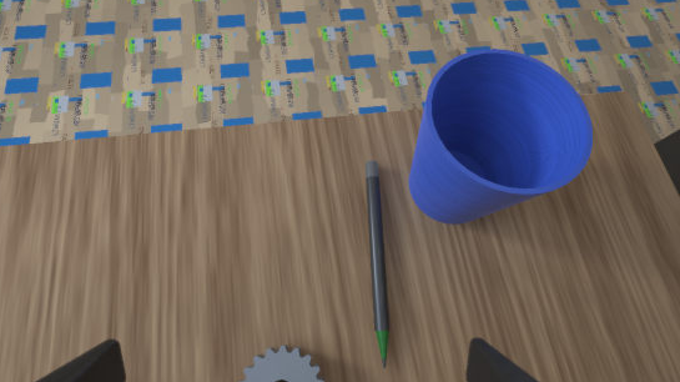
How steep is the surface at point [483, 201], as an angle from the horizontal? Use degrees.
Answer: 81
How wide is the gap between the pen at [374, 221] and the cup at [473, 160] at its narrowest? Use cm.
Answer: 2.3
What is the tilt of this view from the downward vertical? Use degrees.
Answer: 24
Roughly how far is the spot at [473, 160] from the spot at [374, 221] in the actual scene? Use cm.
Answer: 9.8
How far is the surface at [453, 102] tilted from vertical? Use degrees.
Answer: 9
